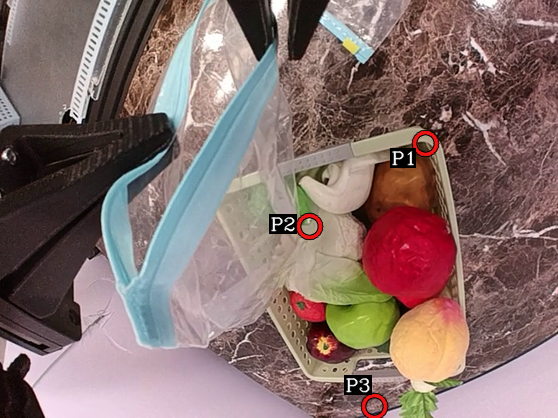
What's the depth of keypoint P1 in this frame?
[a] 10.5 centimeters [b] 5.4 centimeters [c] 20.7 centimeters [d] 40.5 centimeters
c

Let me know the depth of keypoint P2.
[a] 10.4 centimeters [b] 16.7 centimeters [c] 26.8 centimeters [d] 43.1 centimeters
c

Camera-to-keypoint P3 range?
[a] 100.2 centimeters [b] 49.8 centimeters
b

